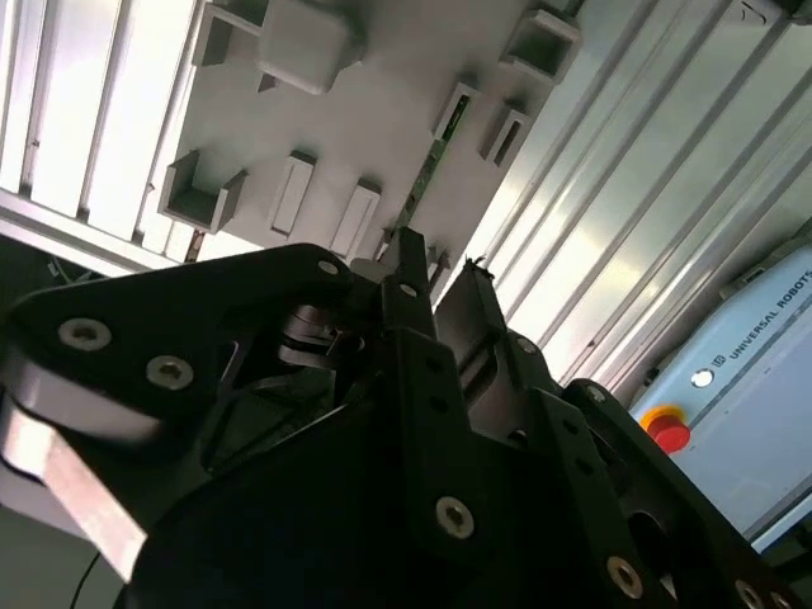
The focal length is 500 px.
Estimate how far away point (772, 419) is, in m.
0.408
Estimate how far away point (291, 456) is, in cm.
7.0
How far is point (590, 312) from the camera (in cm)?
40.1
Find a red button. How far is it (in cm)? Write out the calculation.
Pixel: (669, 432)
Edge pixels: (657, 418), (683, 447)
Size in the image = √((683 - 657)² + (447 - 418)²) = 39 px
Physical size ≈ 3.0 cm
Depth = focal length × physical size / size in the image = 500 × 3.0 / 39 = 38.5 cm
